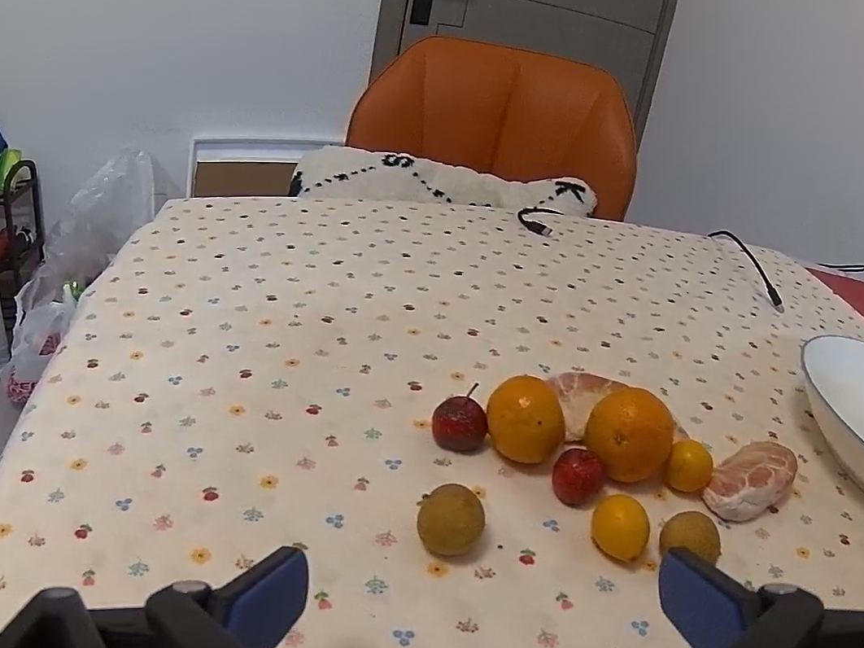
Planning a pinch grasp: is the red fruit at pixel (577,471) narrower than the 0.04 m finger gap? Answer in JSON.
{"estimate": true}

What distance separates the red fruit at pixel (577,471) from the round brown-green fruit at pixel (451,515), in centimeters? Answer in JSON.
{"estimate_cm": 6.6}

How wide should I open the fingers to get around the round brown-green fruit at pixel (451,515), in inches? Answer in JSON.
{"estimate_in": 1.0}

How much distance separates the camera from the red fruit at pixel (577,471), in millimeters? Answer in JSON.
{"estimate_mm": 257}

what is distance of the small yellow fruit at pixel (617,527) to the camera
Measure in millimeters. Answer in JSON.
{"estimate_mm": 235}

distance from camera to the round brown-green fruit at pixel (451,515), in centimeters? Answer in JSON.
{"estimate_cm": 21.8}

